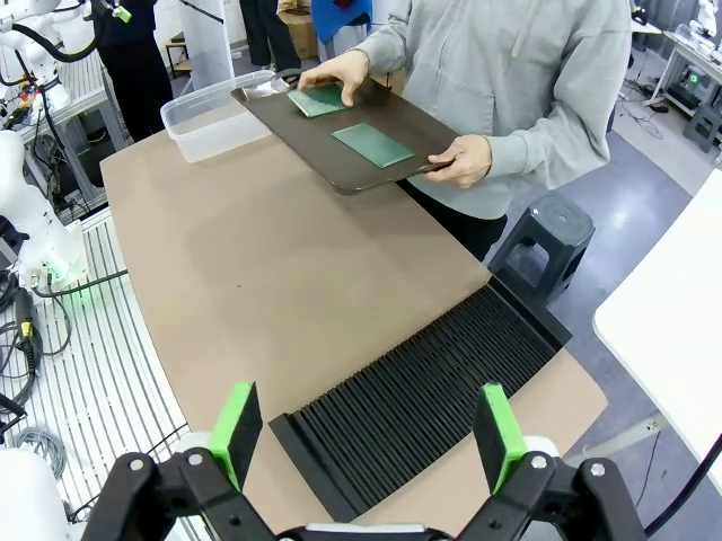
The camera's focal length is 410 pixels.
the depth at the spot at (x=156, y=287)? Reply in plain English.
Looking through the camera, the spot at (x=156, y=287) is about 712 mm away.
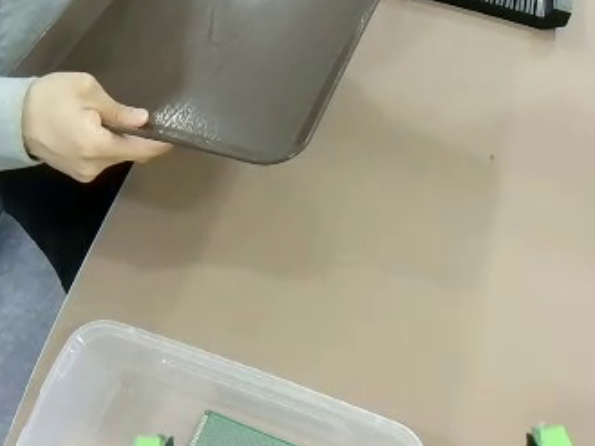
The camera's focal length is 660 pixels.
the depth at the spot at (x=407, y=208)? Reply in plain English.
Looking through the camera, the spot at (x=407, y=208) is about 731 mm away.
